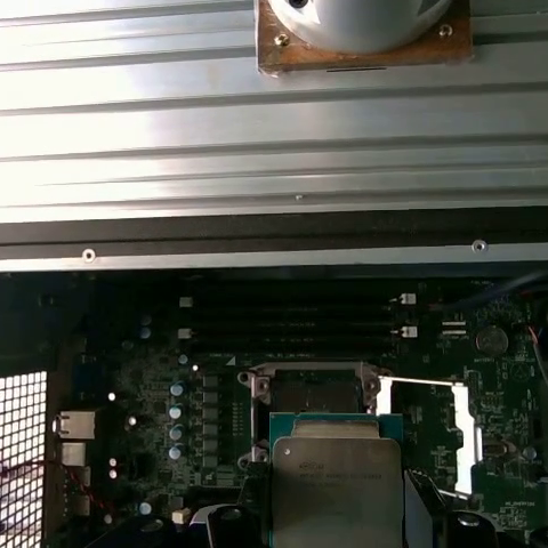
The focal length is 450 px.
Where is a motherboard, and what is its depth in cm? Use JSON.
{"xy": [195, 359], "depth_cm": 30.5}
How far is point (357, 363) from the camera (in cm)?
30.2
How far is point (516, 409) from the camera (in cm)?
29.5
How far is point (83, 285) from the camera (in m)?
0.270
